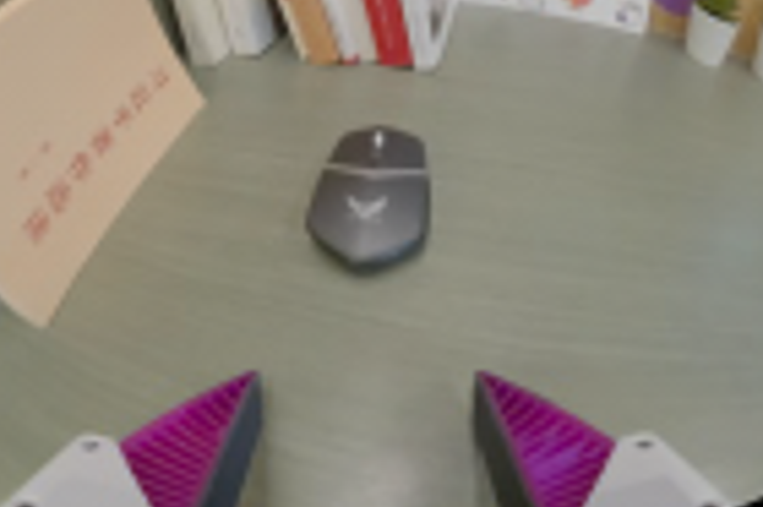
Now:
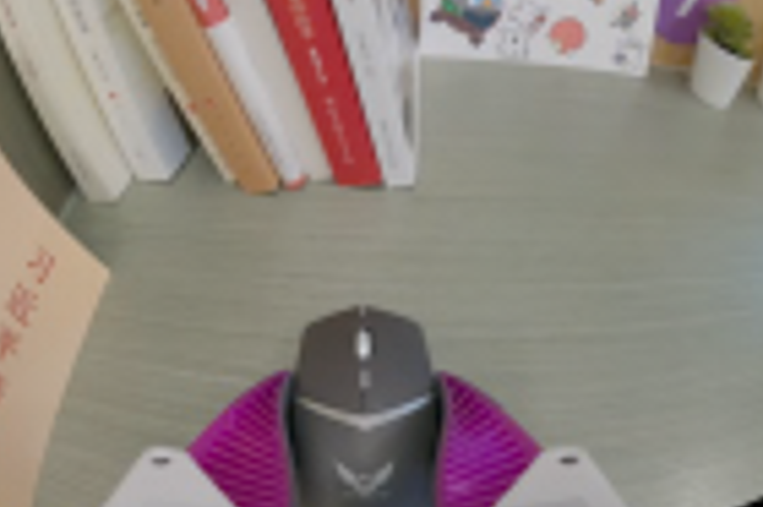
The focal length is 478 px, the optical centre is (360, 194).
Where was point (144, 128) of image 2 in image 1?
[247, 11]
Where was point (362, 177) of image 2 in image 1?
[398, 58]
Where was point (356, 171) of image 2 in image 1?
[394, 54]
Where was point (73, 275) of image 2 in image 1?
[180, 93]
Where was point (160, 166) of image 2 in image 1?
[253, 43]
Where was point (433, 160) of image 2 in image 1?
[453, 59]
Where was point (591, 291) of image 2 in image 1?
[555, 145]
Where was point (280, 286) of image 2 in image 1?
[328, 114]
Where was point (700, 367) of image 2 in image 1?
[643, 212]
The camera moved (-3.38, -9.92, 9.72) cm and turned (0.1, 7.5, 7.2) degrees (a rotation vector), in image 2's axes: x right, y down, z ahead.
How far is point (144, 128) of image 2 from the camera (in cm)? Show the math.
Same point in image 1: (247, 11)
Lens distortion: too large to triangulate
Depth by eye ≈ 26.5 cm
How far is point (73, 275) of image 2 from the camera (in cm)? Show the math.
Same point in image 1: (180, 93)
Lens distortion: too large to triangulate
Depth by eye ≈ 22.2 cm
